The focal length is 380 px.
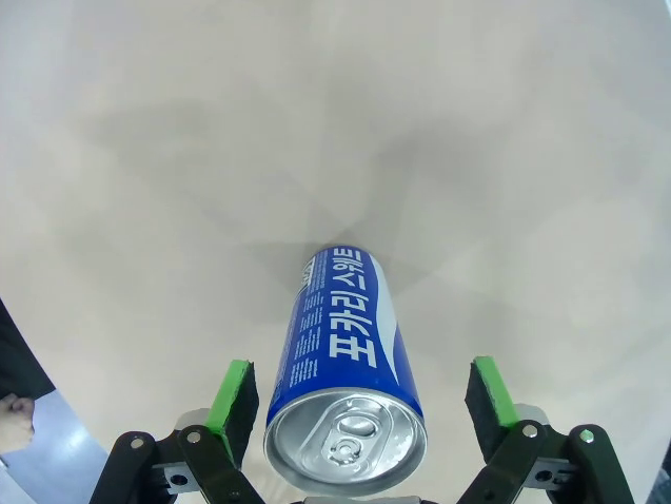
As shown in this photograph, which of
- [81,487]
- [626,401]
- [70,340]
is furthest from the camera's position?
[81,487]

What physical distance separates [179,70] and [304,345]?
0.171m

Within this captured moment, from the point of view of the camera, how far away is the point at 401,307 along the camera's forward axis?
0.238m

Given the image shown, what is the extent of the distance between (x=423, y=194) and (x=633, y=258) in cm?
17.8

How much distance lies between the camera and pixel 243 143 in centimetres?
20.6

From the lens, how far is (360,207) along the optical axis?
8.55 inches

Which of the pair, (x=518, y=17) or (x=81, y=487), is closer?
(x=518, y=17)

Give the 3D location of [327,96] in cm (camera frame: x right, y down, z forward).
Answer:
(-0.5, -8.5, 19.7)

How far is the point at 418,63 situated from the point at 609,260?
190mm

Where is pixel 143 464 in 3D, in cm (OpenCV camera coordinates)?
(-4.9, 5.4, 7.8)

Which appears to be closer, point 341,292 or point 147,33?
point 341,292

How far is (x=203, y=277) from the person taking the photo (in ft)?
0.762

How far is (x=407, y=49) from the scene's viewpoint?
0.616 ft

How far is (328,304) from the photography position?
147 millimetres

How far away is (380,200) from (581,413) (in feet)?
0.888

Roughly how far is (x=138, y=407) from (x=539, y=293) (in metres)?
0.322

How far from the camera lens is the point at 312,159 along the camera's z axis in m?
0.209

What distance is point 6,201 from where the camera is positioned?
0.215 metres

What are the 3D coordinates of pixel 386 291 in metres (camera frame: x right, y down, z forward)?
(0.024, 0.019, 0.178)

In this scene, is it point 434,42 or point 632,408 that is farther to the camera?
point 632,408

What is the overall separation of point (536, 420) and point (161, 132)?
22.9 cm

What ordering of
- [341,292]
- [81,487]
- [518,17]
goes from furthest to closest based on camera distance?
[81,487] → [518,17] → [341,292]

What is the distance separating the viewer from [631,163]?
20.3 cm
